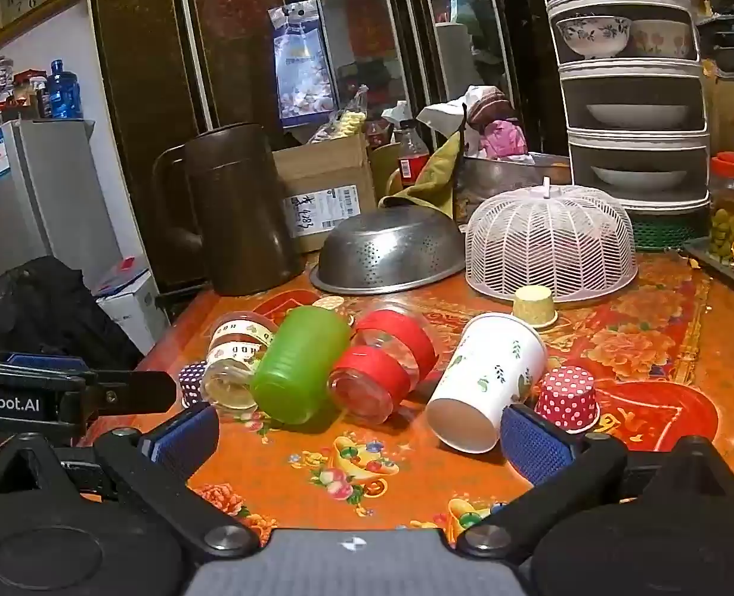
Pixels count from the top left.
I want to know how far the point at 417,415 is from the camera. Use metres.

0.334 m

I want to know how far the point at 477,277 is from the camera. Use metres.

0.510 m

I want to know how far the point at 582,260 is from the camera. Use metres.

0.423 m

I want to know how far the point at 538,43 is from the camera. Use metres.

1.095 m

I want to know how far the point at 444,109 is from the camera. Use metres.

0.770 m

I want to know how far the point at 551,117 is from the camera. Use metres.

1.177 m

